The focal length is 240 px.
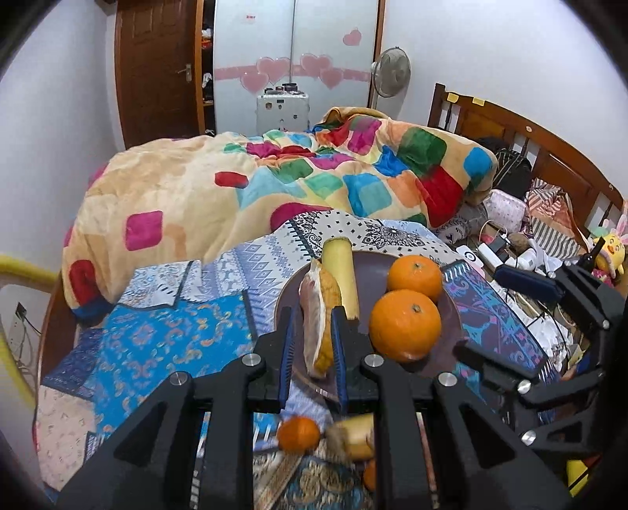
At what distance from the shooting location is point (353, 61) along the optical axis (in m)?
1.563

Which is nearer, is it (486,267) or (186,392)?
(186,392)

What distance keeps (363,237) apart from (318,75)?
1844 millimetres

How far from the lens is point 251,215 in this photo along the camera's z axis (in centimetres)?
41.2

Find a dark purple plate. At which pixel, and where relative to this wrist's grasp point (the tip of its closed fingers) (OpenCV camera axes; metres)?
(448, 314), offset (0.146, 0.032, 0.100)

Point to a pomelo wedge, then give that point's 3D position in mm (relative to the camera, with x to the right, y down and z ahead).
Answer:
(320, 321), at (4, 52, 178)

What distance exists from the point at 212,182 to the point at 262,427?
479 millimetres

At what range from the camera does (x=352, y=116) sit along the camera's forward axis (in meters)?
0.888

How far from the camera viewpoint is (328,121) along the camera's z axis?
3.272 feet

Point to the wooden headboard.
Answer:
(550,149)

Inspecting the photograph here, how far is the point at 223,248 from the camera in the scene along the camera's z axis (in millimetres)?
400

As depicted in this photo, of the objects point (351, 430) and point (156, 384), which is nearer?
point (351, 430)

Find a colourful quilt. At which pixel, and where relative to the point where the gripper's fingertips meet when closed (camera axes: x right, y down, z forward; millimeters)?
[274, 184], offset (-83, -176, 348)

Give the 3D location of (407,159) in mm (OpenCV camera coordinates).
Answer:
(283, -289, 666)

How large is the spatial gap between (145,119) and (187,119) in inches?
17.96

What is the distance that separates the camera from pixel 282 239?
15.60 inches

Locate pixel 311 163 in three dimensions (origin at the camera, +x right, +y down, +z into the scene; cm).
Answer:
(-0.9, -25.0, 63.9)

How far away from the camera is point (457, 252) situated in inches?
24.64

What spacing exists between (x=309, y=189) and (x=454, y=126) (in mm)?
1323

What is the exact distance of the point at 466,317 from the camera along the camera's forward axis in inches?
9.64

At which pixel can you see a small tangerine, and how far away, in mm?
[298,434], 137 mm
